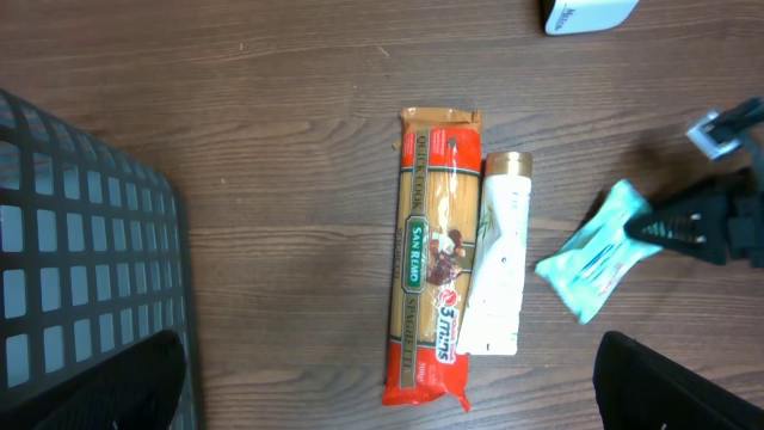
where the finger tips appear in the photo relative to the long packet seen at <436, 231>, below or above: Below.
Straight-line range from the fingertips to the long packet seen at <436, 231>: 312 mm.
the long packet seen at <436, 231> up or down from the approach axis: Down.
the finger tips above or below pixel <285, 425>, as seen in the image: Above.
